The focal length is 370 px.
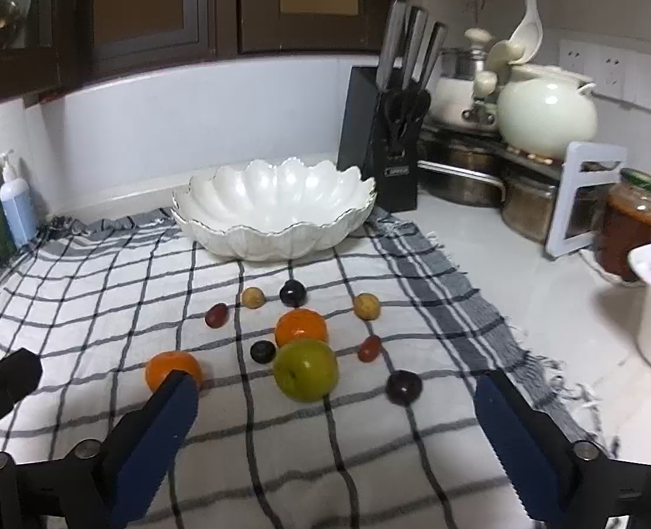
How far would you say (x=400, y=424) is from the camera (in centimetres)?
24.8

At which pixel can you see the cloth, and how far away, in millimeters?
(225, 458), 224 millimeters

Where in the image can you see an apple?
(305, 368)

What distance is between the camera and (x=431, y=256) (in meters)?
0.45

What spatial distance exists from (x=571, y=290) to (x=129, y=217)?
2.275ft

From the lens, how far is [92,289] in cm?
40.6

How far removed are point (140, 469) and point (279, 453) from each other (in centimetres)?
18.1

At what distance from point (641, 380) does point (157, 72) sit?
80.1 cm

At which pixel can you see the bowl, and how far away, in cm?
(274, 208), 58.4 cm

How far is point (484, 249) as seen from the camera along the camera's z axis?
0.48m

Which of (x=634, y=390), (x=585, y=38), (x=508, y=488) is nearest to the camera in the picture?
(x=508, y=488)

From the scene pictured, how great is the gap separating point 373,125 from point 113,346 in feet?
1.45

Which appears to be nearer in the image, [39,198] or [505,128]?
[505,128]

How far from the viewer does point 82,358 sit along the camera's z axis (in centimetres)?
30.2

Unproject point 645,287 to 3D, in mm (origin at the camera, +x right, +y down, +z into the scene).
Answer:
(459, 33, 378)

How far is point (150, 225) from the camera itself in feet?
1.85

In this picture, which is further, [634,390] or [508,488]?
[634,390]

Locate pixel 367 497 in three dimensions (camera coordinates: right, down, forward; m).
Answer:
(0.026, 0.148, 0.198)

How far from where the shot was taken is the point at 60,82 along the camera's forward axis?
44.2 centimetres

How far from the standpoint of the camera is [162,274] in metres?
0.43
